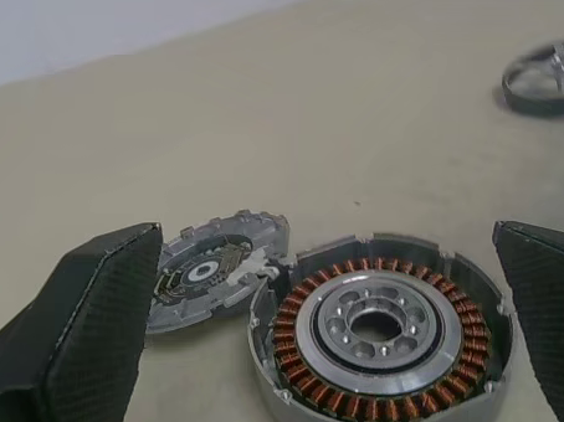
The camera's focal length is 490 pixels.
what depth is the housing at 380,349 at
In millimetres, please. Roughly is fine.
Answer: 161 millimeters
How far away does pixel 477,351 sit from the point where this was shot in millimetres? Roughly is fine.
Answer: 157 millimeters
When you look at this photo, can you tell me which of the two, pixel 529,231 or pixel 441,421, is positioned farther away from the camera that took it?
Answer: pixel 441,421
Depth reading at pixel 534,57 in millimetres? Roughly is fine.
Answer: 353 millimeters
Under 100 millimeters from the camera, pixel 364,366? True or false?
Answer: false
